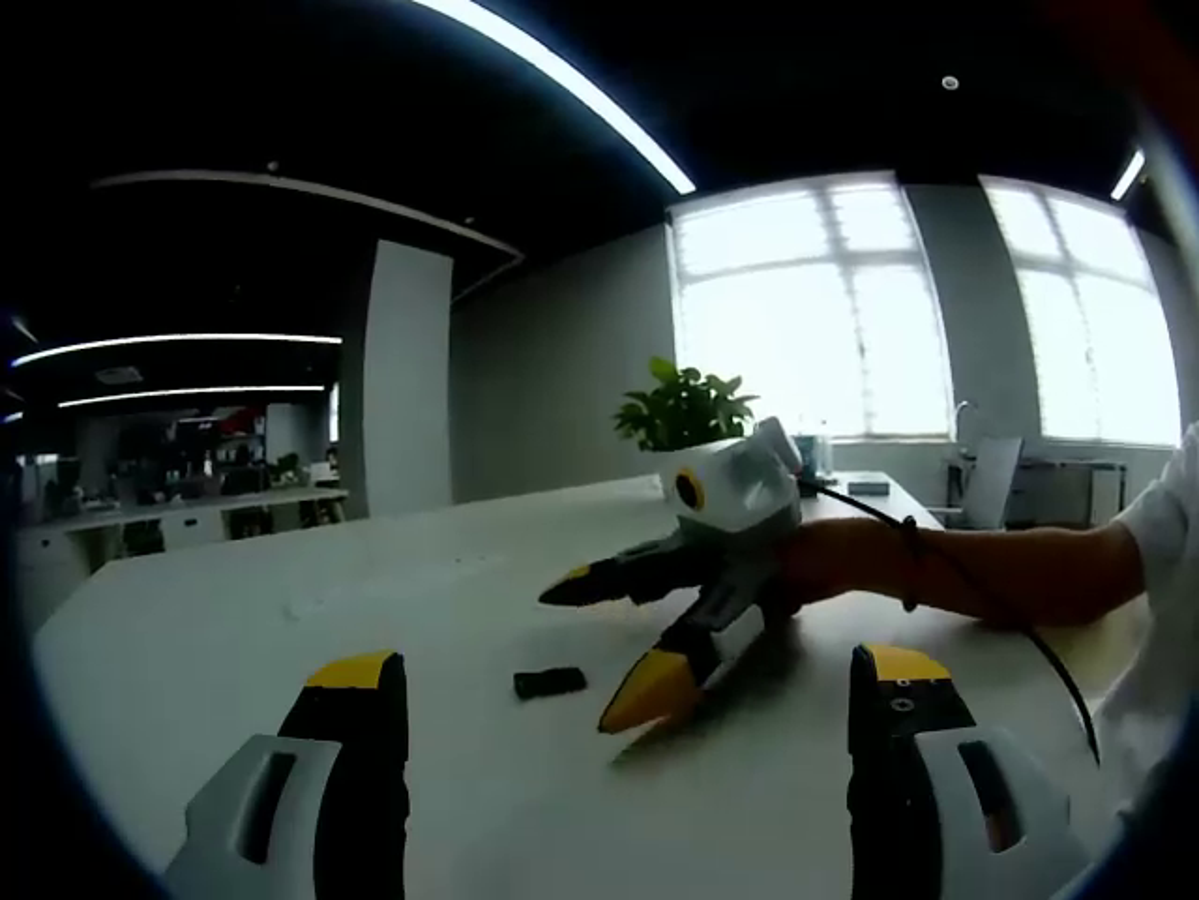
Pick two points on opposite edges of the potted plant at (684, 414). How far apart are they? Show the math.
Physical span ≈ 24.9 cm
Endpoints: (657, 453), (713, 376)
Apparent span = √((713 − 657)² + (453 − 376)²) = 95 px
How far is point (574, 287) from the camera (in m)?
2.846
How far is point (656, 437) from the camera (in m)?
1.020
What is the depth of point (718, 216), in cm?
227.6
